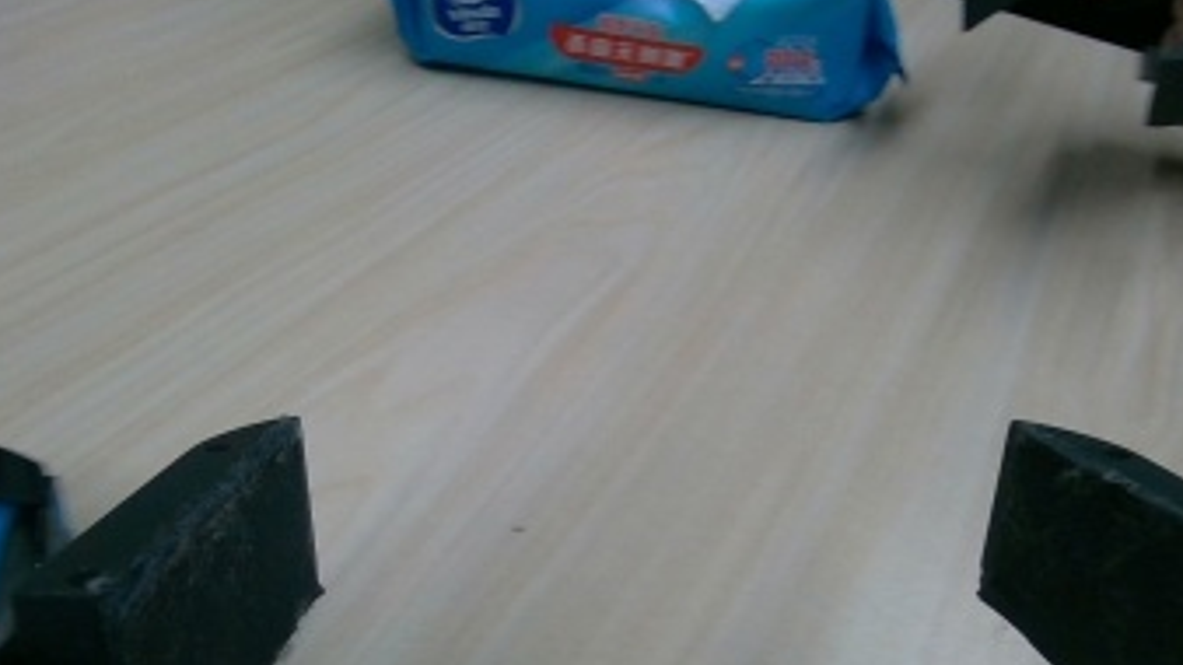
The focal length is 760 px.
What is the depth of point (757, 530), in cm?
18.6
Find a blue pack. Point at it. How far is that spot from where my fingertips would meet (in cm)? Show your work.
Where the fingertips would meet: at (645, 449), depth ≈ 11.4 cm
Blue pack: at (778, 47), depth ≈ 29.9 cm
Forward = object depth − fingertip depth = 29.9 − 11.4 = 18.5 cm
Right of the fingertips ≈ 6.8 cm
Down from the fingertips ≈ -14.7 cm
Total distance = √(forward² + right² + down²) = √(18.5² + 6.8² + (-14.7)²) = 24.6 cm
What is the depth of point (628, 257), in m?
0.252
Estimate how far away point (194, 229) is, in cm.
24.4
